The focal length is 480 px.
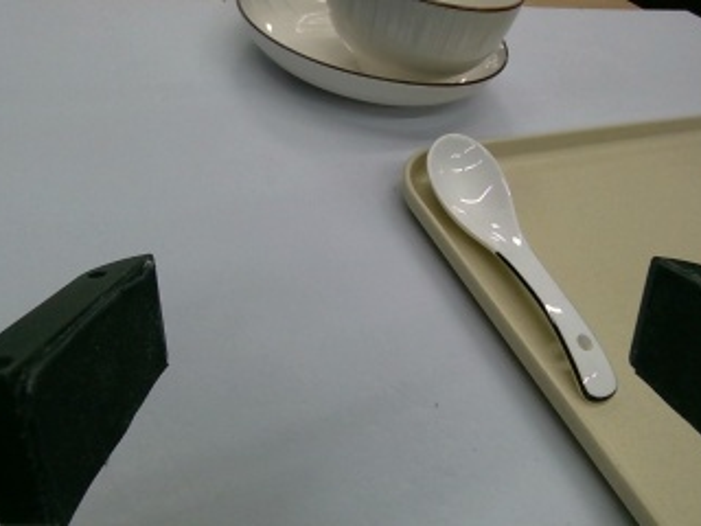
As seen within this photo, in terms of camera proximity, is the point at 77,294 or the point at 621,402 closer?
the point at 77,294

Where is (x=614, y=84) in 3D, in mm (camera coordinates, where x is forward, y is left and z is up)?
(396, -221, 150)

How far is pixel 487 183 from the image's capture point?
232mm

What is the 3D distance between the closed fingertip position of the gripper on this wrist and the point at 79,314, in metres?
0.065

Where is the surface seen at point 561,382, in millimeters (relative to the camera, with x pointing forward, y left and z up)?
(179, -80, -45)

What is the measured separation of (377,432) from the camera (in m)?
0.157

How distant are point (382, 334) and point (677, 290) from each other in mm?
113

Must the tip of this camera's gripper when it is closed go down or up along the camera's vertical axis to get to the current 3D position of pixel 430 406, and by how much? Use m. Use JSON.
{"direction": "down", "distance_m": 0.048}

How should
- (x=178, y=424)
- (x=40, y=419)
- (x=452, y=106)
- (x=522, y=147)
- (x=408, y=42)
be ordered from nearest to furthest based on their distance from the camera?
(x=40, y=419)
(x=178, y=424)
(x=408, y=42)
(x=522, y=147)
(x=452, y=106)

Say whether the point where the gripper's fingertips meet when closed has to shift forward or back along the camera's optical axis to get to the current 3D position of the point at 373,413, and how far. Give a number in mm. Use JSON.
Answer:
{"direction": "forward", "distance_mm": 49}

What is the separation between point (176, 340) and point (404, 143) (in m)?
0.169

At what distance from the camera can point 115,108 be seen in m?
0.247

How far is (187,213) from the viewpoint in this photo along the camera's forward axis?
0.678 ft

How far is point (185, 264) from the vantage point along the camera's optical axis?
18.9 cm

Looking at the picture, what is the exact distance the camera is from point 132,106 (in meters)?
0.251

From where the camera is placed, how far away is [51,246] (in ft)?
0.603

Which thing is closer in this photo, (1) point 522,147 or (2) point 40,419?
(2) point 40,419

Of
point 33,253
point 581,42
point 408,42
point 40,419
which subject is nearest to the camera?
point 40,419

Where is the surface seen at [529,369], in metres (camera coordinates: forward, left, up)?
(0.176, -0.066, -0.039)

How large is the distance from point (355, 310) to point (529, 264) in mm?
78

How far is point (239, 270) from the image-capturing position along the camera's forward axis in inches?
7.52

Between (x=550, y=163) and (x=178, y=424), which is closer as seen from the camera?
(x=178, y=424)

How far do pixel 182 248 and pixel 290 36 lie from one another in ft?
0.639

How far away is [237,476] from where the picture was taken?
141 millimetres

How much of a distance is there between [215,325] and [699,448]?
18.4 cm

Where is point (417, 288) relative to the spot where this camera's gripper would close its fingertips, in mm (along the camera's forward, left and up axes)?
(90, -19, -9)

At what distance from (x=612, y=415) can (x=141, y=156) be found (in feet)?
0.755
